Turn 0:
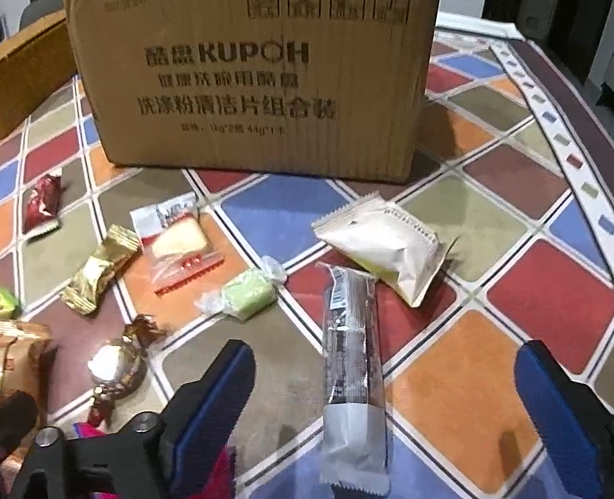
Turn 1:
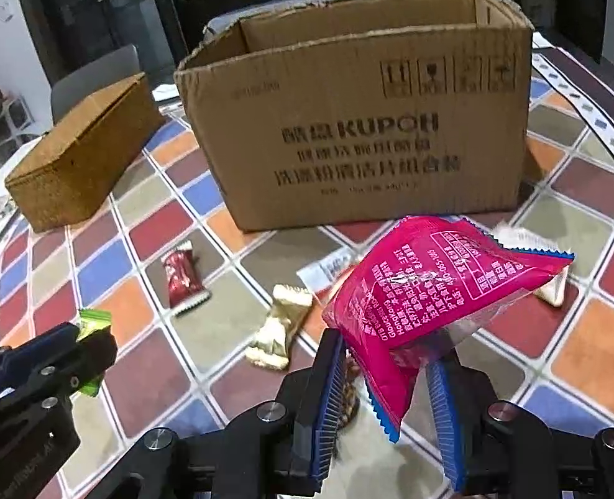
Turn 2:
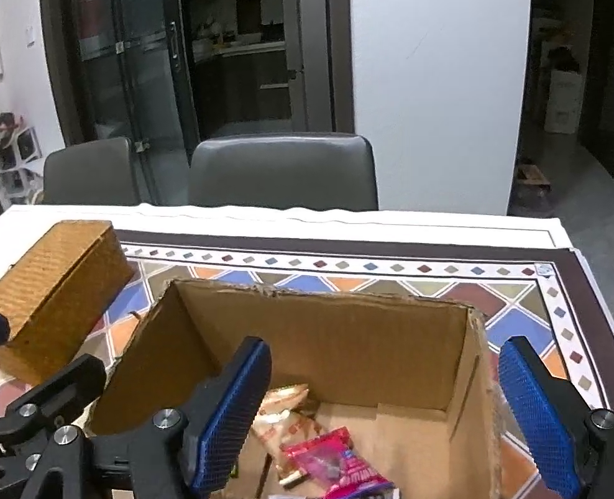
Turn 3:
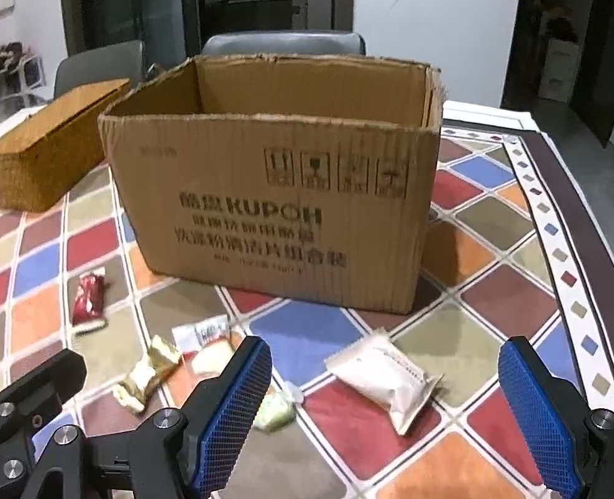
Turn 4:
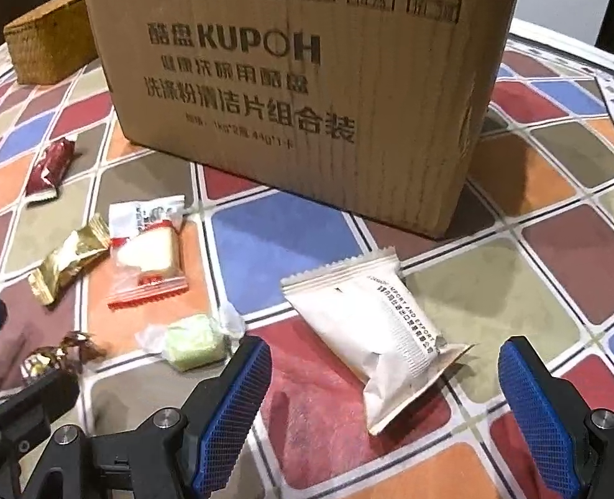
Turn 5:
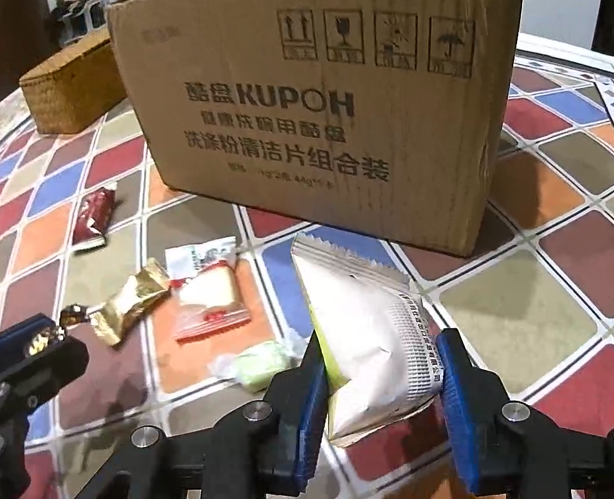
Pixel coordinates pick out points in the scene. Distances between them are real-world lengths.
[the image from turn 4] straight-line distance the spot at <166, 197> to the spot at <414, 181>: 129 mm
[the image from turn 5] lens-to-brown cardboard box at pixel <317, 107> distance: 168 mm
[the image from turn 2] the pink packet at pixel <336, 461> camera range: 264 mm
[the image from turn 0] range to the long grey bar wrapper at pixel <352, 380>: 143 mm
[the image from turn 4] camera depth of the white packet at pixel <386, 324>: 124 mm
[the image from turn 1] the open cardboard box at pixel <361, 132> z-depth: 237 mm
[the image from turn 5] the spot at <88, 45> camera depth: 415 mm
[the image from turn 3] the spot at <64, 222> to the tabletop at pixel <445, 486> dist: 475 mm
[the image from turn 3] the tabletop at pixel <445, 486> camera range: 179 mm
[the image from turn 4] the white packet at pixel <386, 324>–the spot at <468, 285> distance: 62 mm
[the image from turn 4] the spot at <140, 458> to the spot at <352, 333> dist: 81 mm
